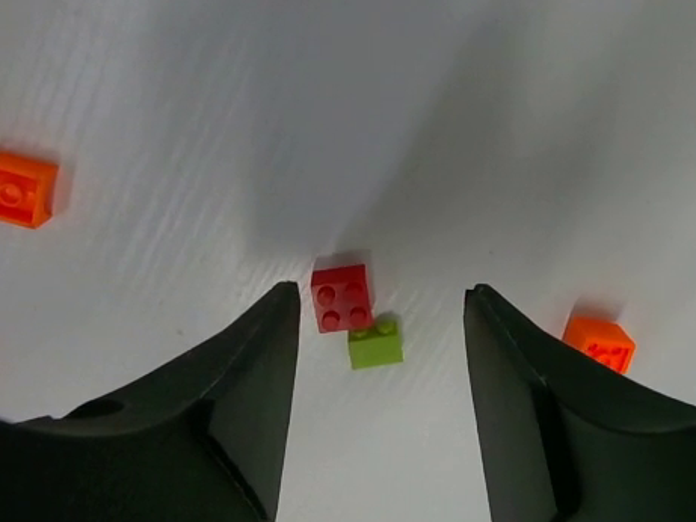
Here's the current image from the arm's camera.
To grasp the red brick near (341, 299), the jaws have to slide left.
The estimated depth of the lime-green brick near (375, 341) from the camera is 18 centimetres.
